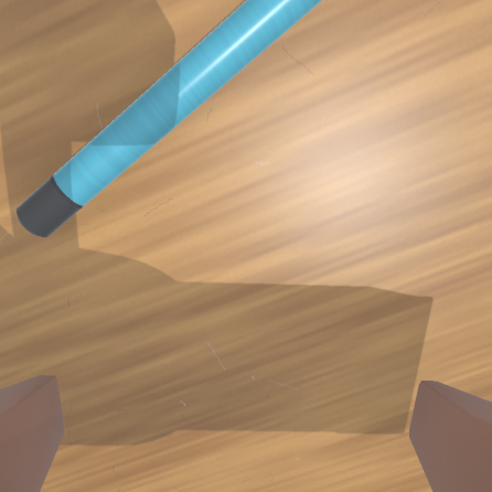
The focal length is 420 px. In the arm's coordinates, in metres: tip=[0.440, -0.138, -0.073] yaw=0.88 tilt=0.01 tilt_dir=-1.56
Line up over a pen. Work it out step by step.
Pen: at (160, 109)
Spot straight below the gripper: (239, 370)
Offset right in the image: about -0.020 m
Offset up in the image: about 0.071 m
Image right, in the arm's axes = (cos(yaw), sin(yaw)) = (cos(0.88), sin(0.88)) = (0.637, 0.771)
Image up, in the arm's axes = (-sin(yaw), cos(yaw)) = (-0.771, 0.637)
Move = offset right * image right + offset up * image up = -0.020 * (0.637, 0.771) + 0.071 * (-0.771, 0.637) = (-0.067, 0.030) m
Goal = tip + move = (0.440, -0.138) + (-0.067, 0.030) = (0.373, -0.108) m
Distance to move = sqrt((-0.067)^2 + 0.030^2) = 0.073 m
Lined up already (within 0.02 m)? 0.073 >= 0.02, so no
